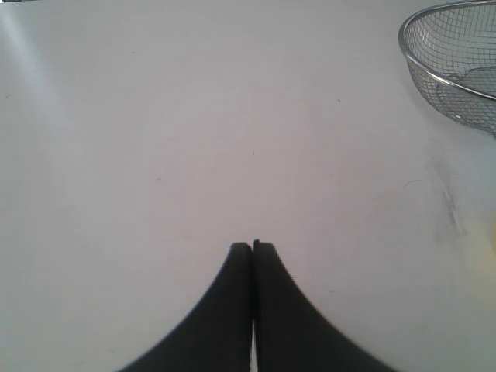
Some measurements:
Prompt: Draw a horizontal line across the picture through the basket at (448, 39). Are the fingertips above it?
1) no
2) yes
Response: 1) no

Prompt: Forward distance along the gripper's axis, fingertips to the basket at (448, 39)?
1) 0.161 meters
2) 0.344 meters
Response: 2) 0.344 meters

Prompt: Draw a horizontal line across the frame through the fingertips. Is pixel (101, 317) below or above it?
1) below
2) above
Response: 1) below

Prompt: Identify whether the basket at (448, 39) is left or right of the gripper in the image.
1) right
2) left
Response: 1) right

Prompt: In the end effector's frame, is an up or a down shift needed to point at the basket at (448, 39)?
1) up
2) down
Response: 1) up

